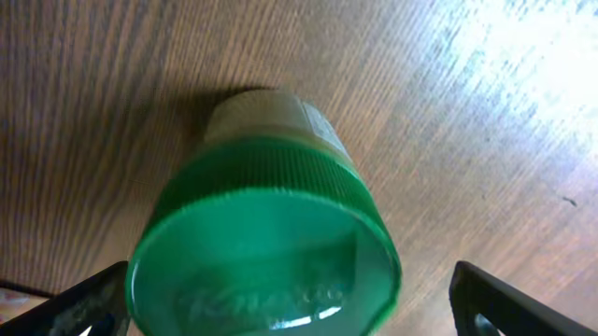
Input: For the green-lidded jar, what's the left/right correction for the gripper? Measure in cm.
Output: 0.6 left
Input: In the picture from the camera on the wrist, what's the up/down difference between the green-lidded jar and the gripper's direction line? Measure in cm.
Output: 2.6 up
